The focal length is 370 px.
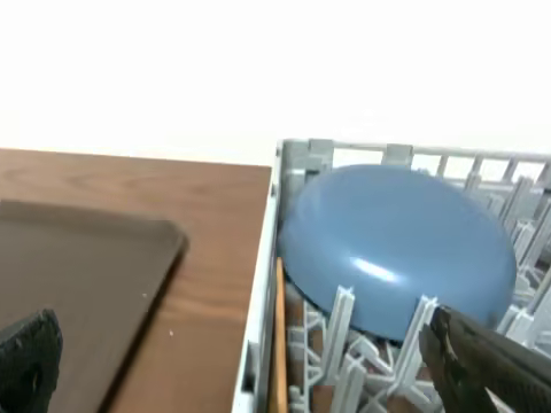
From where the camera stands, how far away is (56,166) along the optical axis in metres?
0.570

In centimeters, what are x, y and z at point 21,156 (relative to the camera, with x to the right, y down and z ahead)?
(-43.7, -8.6, 59.6)

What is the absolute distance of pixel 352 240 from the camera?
0.284m

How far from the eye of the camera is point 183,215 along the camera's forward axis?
47.6 cm

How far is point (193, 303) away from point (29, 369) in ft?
0.893

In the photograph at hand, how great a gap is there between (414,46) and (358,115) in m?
0.115

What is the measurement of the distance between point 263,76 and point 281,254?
32.9 centimetres

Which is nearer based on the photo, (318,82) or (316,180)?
(316,180)

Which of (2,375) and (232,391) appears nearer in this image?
(2,375)

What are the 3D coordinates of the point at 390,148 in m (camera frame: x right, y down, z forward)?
(0.140, -0.071, 0.472)

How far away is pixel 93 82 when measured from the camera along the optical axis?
56.7 centimetres

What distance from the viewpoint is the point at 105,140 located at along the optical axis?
0.614 meters

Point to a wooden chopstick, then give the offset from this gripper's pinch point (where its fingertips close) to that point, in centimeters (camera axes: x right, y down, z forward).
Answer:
(279,333), offset (1.3, 5.6, 17.3)

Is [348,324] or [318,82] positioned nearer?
[348,324]

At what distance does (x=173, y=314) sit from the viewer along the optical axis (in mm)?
332

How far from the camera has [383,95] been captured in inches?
21.95

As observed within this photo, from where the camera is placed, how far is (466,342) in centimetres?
8.2

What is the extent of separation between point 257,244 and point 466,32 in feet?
1.294
